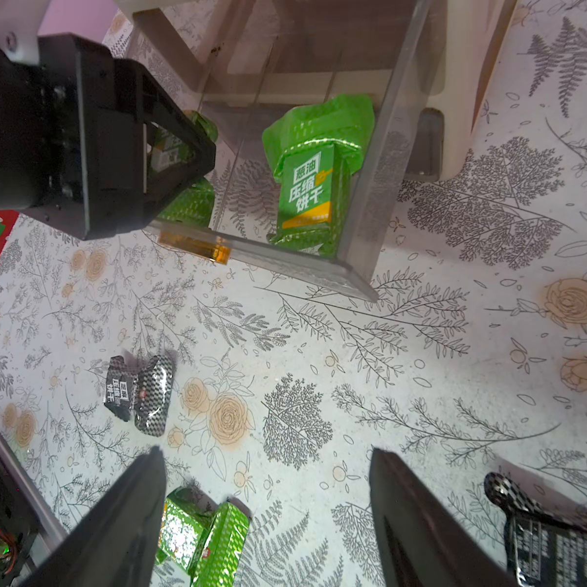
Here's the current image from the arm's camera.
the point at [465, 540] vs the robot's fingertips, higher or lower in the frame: lower
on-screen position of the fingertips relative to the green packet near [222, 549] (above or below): above
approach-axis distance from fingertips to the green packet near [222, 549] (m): 0.077
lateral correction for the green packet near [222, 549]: left
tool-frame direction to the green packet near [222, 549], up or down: down
